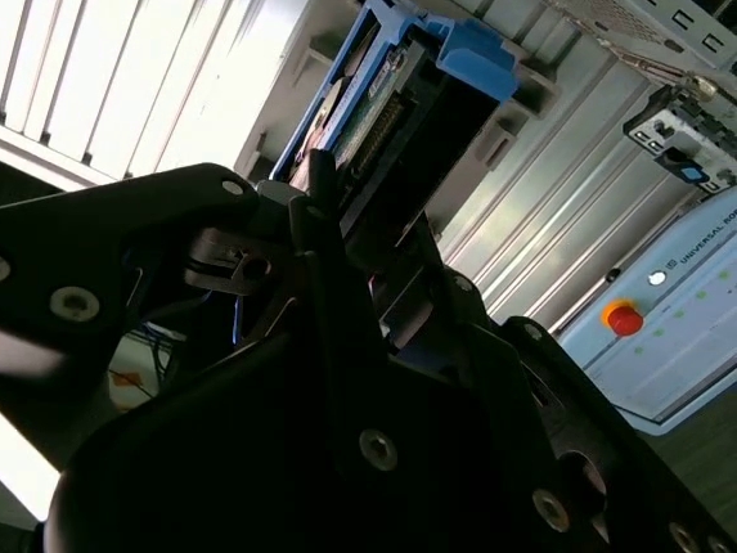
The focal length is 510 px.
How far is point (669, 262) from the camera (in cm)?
47.4
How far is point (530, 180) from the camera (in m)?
0.48
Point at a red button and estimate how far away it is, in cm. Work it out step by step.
Location: (624, 320)
Endpoints: (614, 331), (636, 309)
Span in the image = sqrt((636 - 614)**2 + (331 - 309)**2) = 31 px
Actual span ~ 2.9 cm
Distance = focal length * actual span / span in the image = 510 * 2.9 / 31 = 47.7 cm
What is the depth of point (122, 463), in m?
0.06
